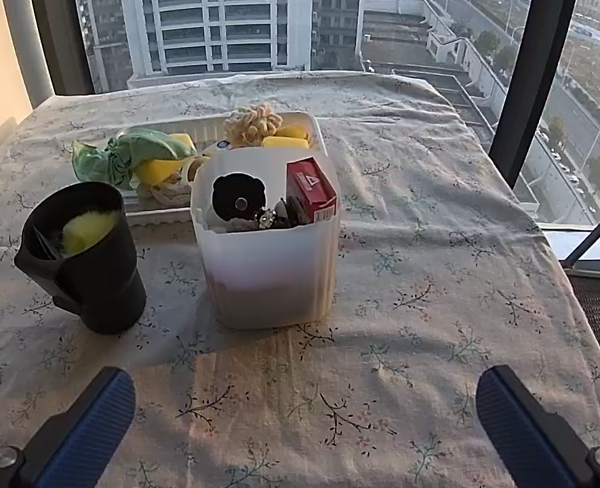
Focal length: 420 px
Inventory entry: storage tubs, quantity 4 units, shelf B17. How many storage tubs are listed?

The entry lists 4 units of storage tubs.

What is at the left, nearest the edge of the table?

A black cup or pitcher.

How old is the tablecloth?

Can't tell from the photo.

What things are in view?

Black pitcher, white container, red box, white tray, green cloth, yellow items, floral tablecloth, gripper fingers, windows, buildings, road.

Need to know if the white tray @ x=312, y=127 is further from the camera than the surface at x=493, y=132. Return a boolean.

False

